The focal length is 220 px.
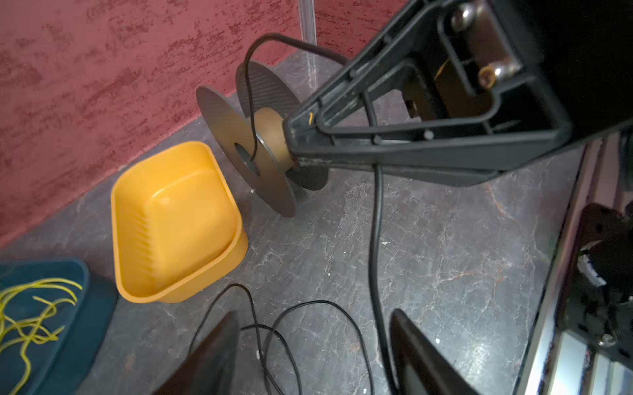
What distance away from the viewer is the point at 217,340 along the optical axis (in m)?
0.075

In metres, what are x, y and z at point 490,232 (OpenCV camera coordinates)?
(0.263, 0.051, 0.332)

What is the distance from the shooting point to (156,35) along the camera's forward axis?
17.41 inches

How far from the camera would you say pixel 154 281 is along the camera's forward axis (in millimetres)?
330

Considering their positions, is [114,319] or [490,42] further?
[114,319]

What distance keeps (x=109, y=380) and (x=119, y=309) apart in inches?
3.17

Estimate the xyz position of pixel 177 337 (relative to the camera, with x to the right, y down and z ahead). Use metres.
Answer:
(-0.181, 0.176, 0.295)

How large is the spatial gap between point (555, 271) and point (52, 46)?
800mm

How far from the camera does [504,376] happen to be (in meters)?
0.244

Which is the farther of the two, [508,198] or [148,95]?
[148,95]

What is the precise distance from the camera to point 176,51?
1.578ft

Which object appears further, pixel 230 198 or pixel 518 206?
pixel 518 206

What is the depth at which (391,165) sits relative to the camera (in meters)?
0.084

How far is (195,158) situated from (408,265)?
409 millimetres

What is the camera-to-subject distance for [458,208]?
0.357 meters

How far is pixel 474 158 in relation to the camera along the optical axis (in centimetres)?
7.4
